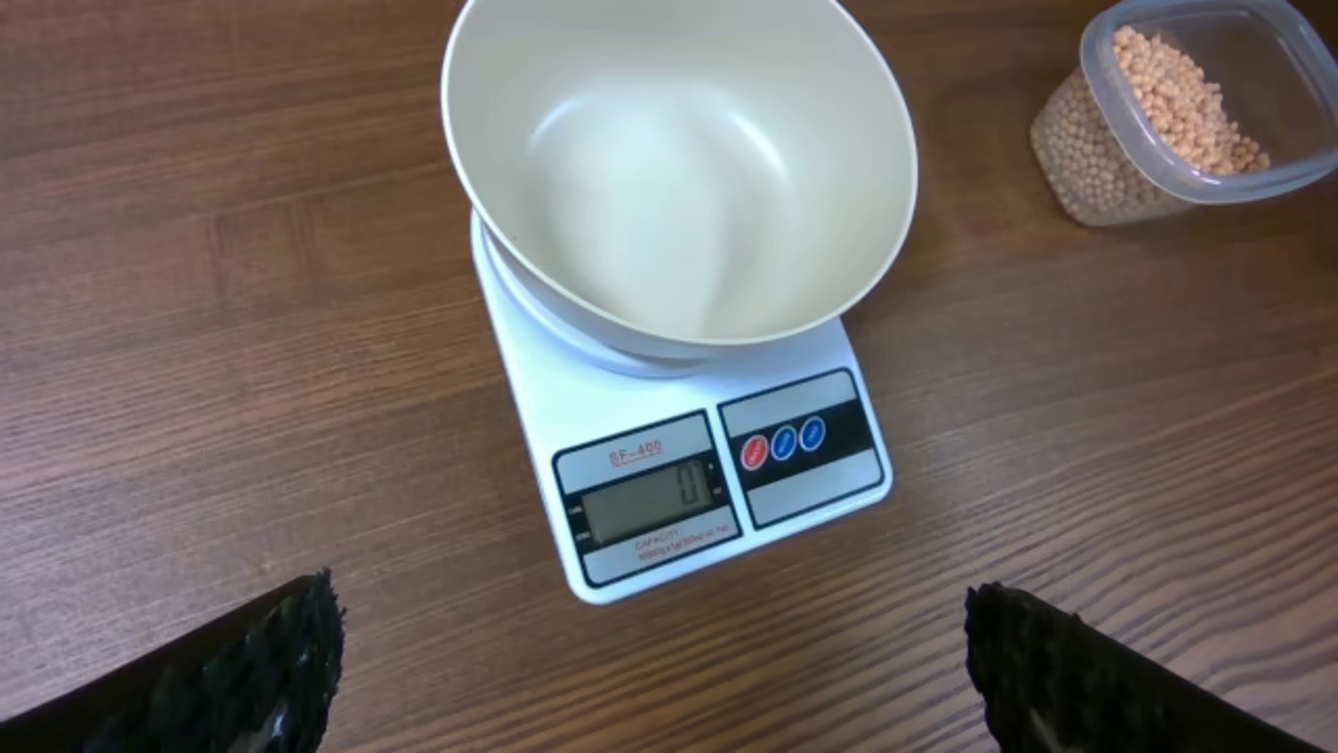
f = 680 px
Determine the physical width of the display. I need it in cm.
2.0
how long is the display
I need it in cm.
4.9
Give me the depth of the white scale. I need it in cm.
28.2
